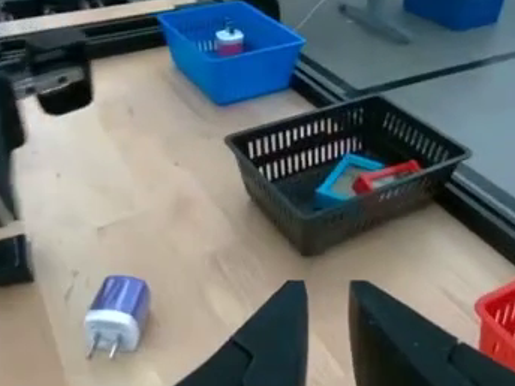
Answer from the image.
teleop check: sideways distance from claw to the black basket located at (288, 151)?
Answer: 0.004 metres left, more or less.
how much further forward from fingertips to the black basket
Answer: 0.296 metres along the approach axis.
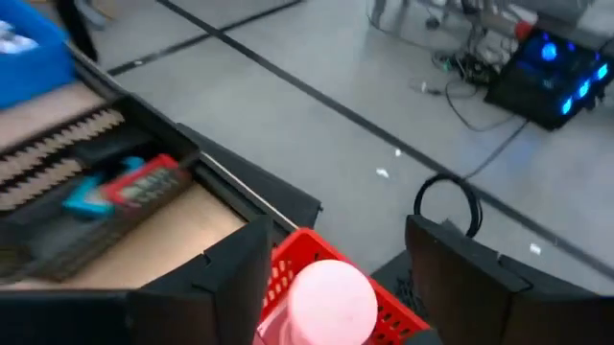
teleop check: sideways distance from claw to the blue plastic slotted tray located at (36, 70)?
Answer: 0.300 metres left, more or less.
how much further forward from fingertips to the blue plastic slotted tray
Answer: 0.248 metres along the approach axis.
